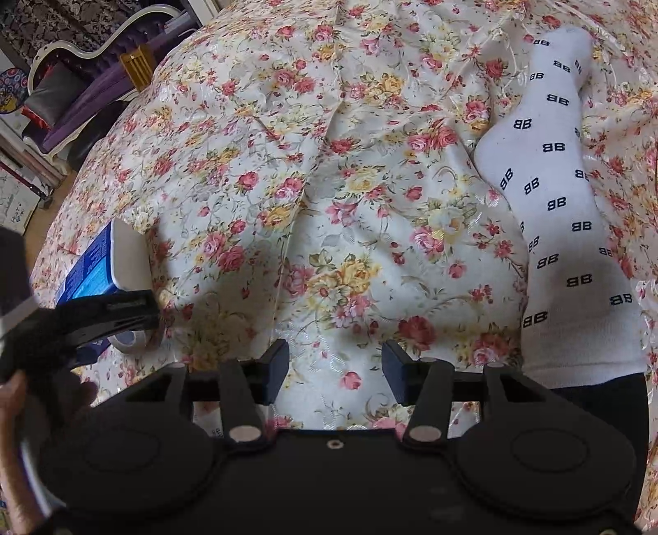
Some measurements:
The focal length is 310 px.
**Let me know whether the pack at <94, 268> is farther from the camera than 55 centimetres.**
no

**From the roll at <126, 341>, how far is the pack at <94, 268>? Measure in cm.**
~8.3 centimetres

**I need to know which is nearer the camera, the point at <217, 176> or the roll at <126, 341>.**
the roll at <126, 341>

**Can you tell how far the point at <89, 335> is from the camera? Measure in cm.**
~13.9 centimetres

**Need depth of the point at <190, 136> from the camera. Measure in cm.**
~36.1 centimetres

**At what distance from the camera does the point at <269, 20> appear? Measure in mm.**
~326 millimetres

